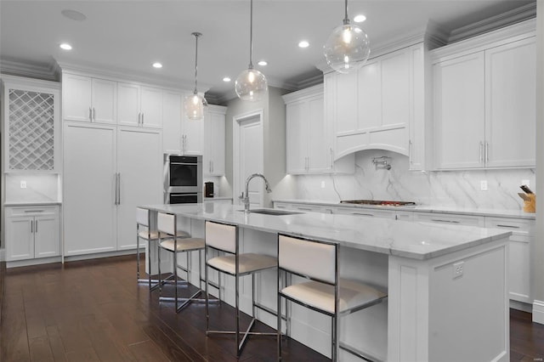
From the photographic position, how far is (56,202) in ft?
17.2

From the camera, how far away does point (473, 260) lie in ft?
6.12

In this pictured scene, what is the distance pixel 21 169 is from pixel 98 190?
43.5 inches

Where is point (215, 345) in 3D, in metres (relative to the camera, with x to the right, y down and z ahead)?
(-0.42, 1.21, 2.58)

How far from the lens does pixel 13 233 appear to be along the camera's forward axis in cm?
492

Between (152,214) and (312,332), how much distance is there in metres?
2.73

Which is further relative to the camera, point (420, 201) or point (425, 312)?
point (420, 201)

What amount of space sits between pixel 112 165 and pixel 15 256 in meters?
1.81

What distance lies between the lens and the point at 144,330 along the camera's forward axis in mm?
2830

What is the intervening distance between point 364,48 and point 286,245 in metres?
1.45

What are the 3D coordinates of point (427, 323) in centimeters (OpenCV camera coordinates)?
(70, 64, 159)

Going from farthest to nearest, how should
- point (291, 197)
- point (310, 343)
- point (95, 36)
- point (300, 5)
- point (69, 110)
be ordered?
1. point (291, 197)
2. point (69, 110)
3. point (95, 36)
4. point (300, 5)
5. point (310, 343)

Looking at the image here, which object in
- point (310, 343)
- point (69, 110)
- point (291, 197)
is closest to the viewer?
point (310, 343)

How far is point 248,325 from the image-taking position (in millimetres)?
2904

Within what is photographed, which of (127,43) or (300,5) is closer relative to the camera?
(300,5)

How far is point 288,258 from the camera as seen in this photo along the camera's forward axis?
204cm

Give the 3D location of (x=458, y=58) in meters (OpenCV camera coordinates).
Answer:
(2.06, -1.36, 3.89)

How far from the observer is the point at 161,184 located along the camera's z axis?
6.04 m

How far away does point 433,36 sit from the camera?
13.6 ft

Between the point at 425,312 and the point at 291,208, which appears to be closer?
the point at 425,312

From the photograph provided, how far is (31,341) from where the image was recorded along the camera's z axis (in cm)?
265

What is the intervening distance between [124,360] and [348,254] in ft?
5.43

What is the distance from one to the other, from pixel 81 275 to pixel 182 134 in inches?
112
